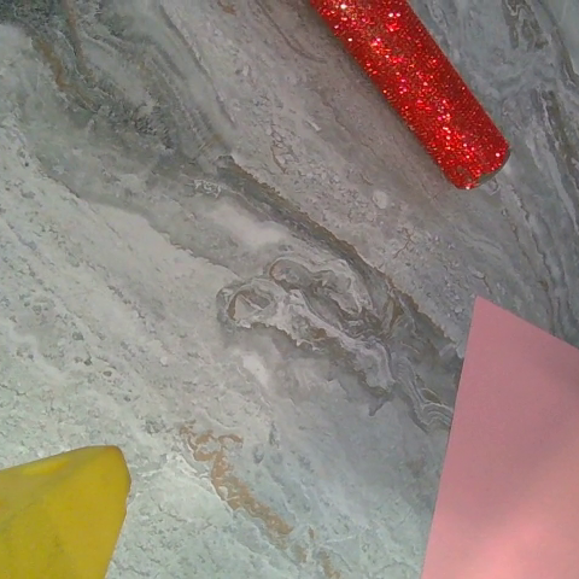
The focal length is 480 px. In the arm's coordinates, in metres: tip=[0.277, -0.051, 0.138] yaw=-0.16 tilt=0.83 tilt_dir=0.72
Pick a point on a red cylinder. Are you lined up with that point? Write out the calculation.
Red cylinder: pixel (415, 79)
Where the gripper would land if lowered straight down: (189, 415)
Error right in the image ≈ 0.098 m
Error up in the image ≈ 0.168 m
Image right, in the arm's axes = (cos(yaw), sin(yaw)) = (cos(-0.16), sin(-0.16)) = (0.987, -0.159)
Image up, in the arm's axes = (-sin(yaw), cos(yaw)) = (0.159, 0.987)
Move = error right × image right + error up × image up = 0.098 × (0.987, -0.159) + 0.168 × (0.159, 0.987) = (0.123, 0.150) m
Goal = tip + move = (0.277, -0.051) + (0.123, 0.150) = (0.400, 0.099) m
Length of the move = √(0.123² + 0.150²) = 0.194 m
Lined up (within 0.02 m)? 0.194 ≥ 0.02, so no
